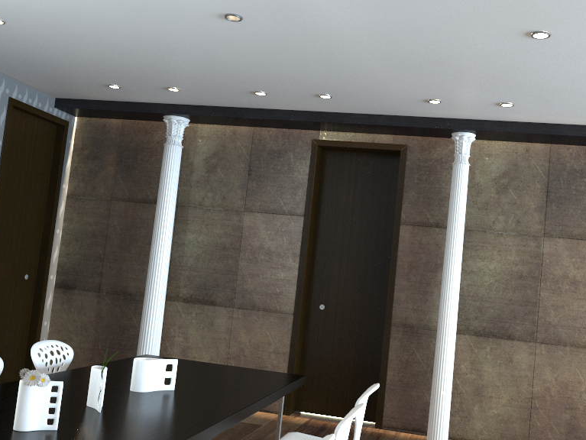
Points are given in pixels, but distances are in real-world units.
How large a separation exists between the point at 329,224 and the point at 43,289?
3.12m

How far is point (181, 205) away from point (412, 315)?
8.84 feet

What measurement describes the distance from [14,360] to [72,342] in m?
0.59

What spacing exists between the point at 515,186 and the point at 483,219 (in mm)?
441

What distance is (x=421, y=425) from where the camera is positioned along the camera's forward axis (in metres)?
6.44

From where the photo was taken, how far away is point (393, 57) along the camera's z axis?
4731 mm

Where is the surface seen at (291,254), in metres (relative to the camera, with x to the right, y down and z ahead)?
(-0.01, 0.36, 6.93)

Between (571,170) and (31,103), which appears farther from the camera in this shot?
(31,103)

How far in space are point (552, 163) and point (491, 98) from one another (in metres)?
1.36

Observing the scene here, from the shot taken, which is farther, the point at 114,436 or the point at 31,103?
the point at 31,103

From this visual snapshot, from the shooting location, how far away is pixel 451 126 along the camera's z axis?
6227 millimetres

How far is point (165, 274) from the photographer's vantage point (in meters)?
6.98

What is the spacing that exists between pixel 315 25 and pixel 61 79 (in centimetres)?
318

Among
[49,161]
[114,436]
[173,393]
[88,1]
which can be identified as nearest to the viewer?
[114,436]

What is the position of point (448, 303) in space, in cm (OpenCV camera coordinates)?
(144, 77, 619)

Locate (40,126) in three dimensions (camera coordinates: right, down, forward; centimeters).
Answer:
(-263, -98, 724)

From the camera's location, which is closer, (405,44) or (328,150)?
(405,44)

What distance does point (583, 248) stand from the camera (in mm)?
6228

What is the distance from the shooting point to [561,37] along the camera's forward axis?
13.1 ft

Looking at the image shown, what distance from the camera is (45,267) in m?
7.38

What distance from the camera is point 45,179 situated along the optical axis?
7399mm

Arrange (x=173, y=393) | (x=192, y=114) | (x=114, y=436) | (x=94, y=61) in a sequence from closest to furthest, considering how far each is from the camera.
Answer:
(x=114, y=436)
(x=173, y=393)
(x=94, y=61)
(x=192, y=114)

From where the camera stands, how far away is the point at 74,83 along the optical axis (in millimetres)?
6576
